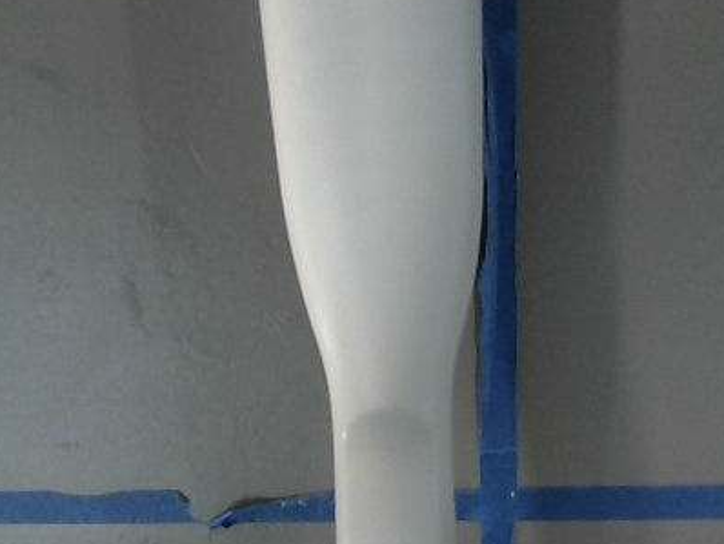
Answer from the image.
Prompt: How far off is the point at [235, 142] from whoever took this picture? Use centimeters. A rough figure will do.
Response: 21 centimetres

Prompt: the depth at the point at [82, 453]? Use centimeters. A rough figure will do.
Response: 23 centimetres

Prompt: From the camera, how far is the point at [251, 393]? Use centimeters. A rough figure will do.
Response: 22 centimetres

